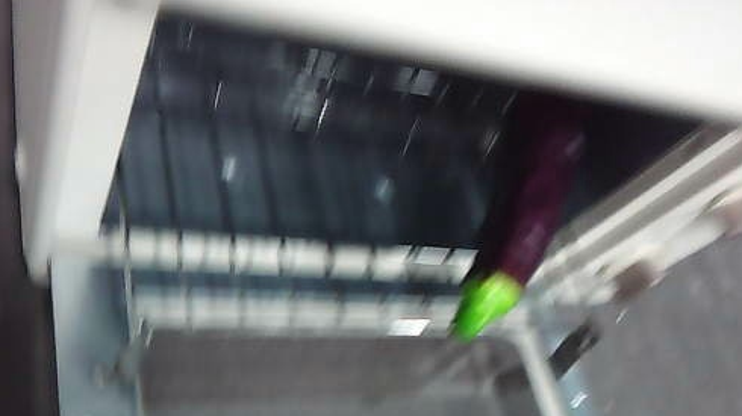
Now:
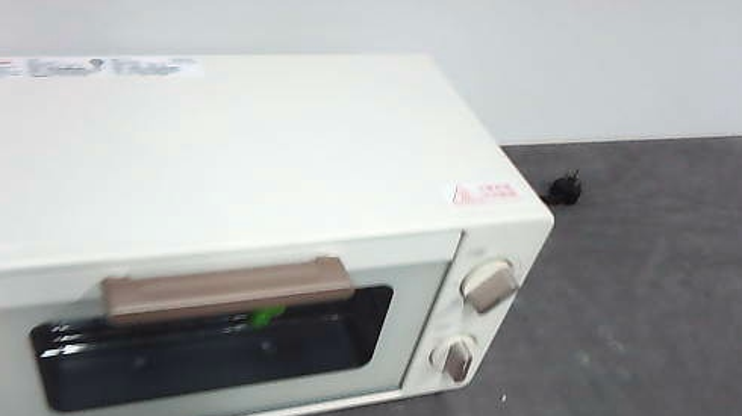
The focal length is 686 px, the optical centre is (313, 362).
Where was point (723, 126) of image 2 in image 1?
out of view
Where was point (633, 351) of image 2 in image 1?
[736, 288]
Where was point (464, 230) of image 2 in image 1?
out of view
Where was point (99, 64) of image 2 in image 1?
out of view
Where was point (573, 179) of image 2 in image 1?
hidden
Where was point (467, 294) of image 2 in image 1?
[716, 207]
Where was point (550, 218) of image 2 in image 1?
out of view
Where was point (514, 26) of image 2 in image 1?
out of view
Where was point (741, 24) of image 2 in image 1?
out of view
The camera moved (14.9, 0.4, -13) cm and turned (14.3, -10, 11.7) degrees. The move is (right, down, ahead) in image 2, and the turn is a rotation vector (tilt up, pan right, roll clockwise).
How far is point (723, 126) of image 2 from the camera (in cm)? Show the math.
Same point in image 1: out of view, so can't triangulate
Estimated depth ≈ 96.0 cm
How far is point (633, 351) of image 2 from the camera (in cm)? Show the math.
Same point in image 1: (736, 288)
Lens distortion: small
Without the rotation = (736, 288) rotated by (-14.3, 10, -11.7) degrees = (906, 353)
Parallax in x = 906 - 633 = 273 px
Pixels from centre = 906 - 313 = 593 px
Depth = (focal length × move right - pixels from centre × move ahead) / parallax = (686 × 14.9 - 593 × (-13)) / 273 = (10221.4 - (-7709)) / 273 = 17930.4 / 273 = 65.7 cm
